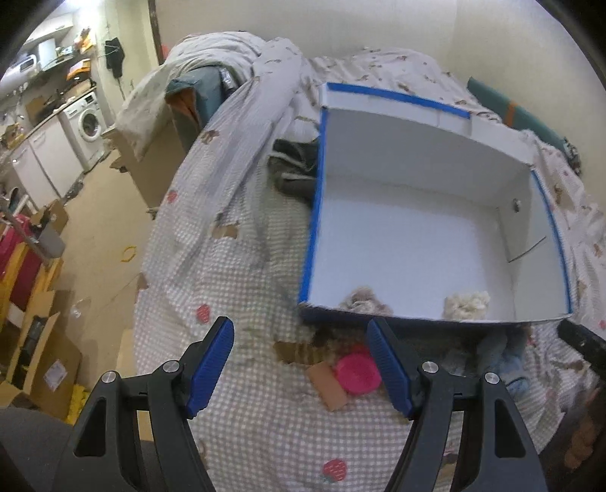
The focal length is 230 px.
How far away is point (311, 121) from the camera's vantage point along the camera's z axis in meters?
0.56

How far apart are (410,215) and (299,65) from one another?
3.099 ft

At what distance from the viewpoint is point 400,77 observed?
81.8cm

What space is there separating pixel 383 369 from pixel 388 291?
0.670ft

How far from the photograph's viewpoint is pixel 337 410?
186 mm

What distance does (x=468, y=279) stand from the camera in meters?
0.27

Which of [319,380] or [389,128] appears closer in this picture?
[319,380]

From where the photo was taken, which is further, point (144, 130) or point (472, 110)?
point (472, 110)

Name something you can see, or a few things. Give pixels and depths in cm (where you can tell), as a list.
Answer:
- cream plush (466, 305): 23.9 cm
- light blue plush (504, 352)
- grey plush (362, 299)
- rumpled duvet (242, 125): 41.5 cm
- washing machine (85, 127)
- pink round toy (358, 373): 19.6 cm

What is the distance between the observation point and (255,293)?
273 mm

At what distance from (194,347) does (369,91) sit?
526 mm

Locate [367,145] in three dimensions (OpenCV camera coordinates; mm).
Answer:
(88, -148, 273)

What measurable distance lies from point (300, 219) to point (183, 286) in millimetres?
194

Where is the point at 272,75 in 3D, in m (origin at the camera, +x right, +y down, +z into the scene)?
(-0.087, -0.574, 0.567)

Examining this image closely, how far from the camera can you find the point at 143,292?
0.28 m

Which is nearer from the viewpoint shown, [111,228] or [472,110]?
[472,110]

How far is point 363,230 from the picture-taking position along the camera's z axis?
1.000 ft

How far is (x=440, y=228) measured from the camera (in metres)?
0.30
